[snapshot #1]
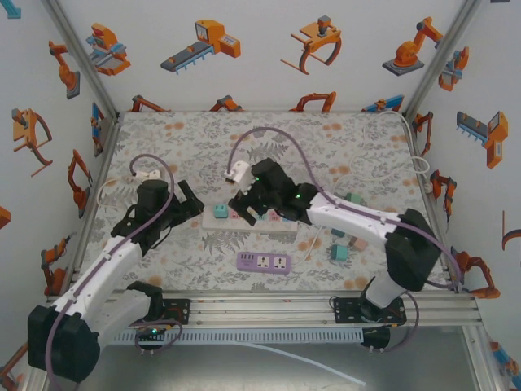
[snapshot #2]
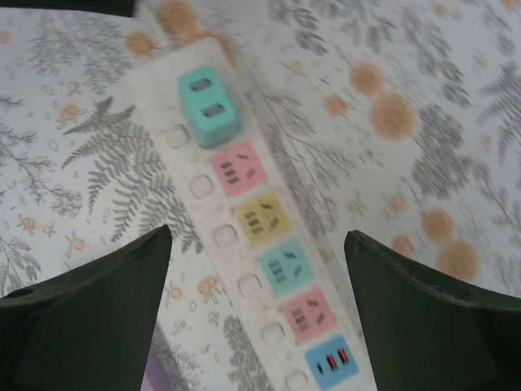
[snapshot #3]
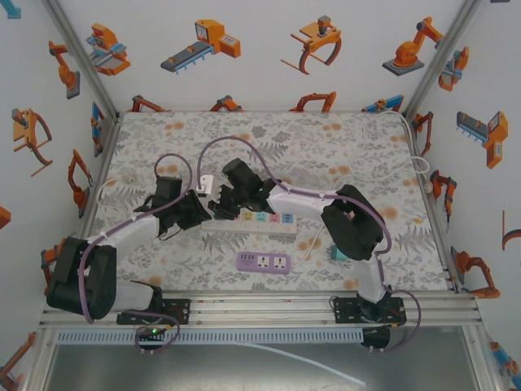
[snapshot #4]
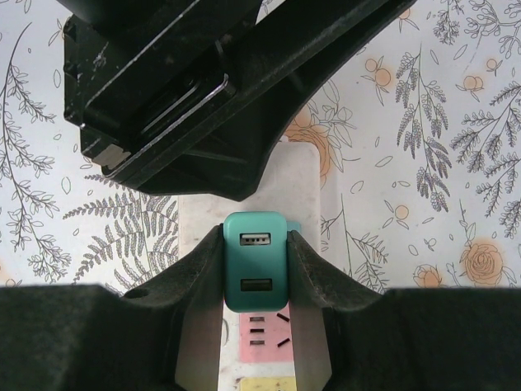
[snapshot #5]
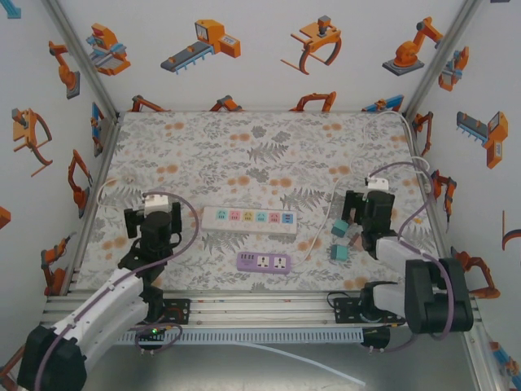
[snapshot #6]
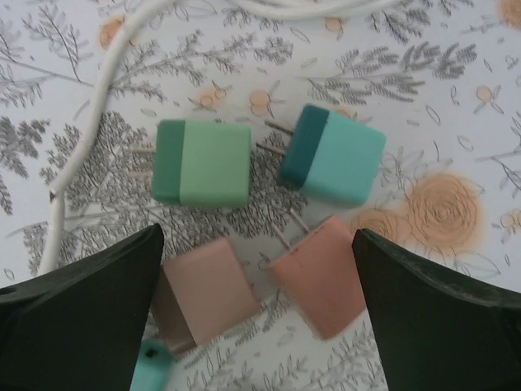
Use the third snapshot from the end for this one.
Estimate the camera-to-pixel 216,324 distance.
Approx. 99 millimetres
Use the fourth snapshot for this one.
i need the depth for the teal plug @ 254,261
Approx. 128 millimetres
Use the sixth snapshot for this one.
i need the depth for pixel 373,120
Approx. 187 millimetres
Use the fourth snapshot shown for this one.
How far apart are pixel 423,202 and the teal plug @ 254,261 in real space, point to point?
Approx. 139 millimetres
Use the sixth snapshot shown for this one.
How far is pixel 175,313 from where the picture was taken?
Approx. 143 millimetres
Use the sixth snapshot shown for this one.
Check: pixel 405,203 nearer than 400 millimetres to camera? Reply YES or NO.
YES
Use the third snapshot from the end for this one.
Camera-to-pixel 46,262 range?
Approx. 198 millimetres
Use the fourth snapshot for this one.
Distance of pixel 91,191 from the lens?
Approx. 201 millimetres
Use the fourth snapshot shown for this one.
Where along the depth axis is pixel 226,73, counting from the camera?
Approx. 83 millimetres
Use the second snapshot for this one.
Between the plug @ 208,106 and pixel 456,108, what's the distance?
Approx. 236 millimetres
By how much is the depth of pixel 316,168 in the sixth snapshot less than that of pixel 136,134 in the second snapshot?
116 millimetres
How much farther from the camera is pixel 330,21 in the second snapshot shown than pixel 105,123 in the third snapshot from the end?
202 millimetres
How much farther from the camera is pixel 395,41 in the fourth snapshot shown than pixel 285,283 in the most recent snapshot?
65 millimetres
